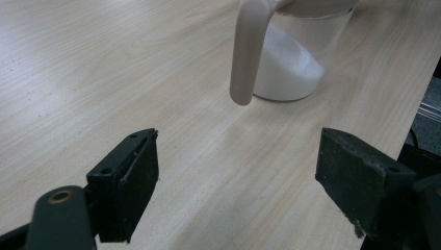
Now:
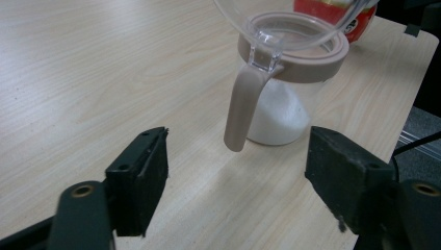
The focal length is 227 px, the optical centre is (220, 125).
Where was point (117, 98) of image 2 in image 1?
[115, 64]
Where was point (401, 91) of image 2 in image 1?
[428, 40]
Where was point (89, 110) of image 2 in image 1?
[87, 77]
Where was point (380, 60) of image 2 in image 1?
[401, 12]
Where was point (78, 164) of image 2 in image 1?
[77, 128]
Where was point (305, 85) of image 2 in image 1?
[319, 20]
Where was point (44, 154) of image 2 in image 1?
[42, 121]
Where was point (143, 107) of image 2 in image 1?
[142, 71]
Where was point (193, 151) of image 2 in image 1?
[198, 111]
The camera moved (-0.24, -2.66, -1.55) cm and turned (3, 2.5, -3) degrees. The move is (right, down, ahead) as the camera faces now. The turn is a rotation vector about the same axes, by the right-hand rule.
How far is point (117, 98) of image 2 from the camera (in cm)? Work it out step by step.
Same point in image 1: (115, 64)
Lens distortion: small
Corrected for the turn = (115, 64) rotated by (-3, -2.5, 3) degrees = (107, 70)
Disparity in y = 70 − 98 = -28 px
Pixels from centre = 70 − 125 = -55 px
Depth = (focal length × move down − pixels from centre × move ahead) / disparity = (227 × (-2.66) − (-55) × (-1.55)) / (-28) = (-603.82 − 85.25) / (-28) = -689.07 / (-28) = 24.6 cm
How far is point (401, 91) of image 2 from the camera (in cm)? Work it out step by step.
Same point in image 1: (428, 40)
Lens distortion: small
Corrected for the turn = (428, 40) rotated by (-3, -2.5, 3) degrees = (411, 66)
Disparity in y = 66 − 91 = -25 px
Pixels from centre = 66 − 125 = -59 px
Depth = (focal length × move down − pixels from centre × move ahead) / disparity = (227 × (-2.66) − (-59) × (-1.55)) / (-25) = (-603.82 − 91.45) / (-25) = -695.27 / (-25) = 27.8 cm
